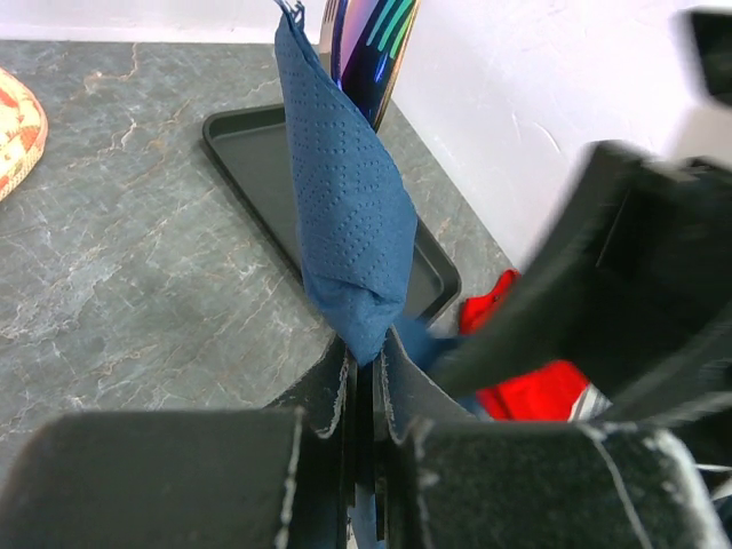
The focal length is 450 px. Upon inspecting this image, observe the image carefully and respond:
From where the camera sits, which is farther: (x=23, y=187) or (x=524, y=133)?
(x=524, y=133)

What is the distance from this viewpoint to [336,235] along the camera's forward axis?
0.315ft

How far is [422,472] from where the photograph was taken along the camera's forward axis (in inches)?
1.27

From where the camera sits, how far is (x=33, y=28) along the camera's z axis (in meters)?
0.43

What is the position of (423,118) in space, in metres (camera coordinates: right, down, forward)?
(0.094, -0.290, 0.823)

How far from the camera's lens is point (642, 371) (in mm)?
173

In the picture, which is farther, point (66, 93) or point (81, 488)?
point (66, 93)

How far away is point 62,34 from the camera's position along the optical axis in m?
0.45

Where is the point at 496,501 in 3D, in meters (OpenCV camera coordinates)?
(0.009, 0.016, 0.031)

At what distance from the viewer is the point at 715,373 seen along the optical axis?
123 millimetres

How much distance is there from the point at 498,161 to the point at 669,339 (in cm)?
66.5

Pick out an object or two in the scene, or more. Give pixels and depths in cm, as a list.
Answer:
- utensils (371,46): 9.3 cm

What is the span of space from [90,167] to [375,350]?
1.355 ft

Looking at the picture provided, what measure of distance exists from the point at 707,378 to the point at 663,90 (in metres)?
0.65

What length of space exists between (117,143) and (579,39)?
0.63 meters

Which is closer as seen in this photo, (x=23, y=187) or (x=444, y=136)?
(x=23, y=187)

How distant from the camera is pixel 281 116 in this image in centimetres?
58.9

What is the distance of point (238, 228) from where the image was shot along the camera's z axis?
0.48 metres
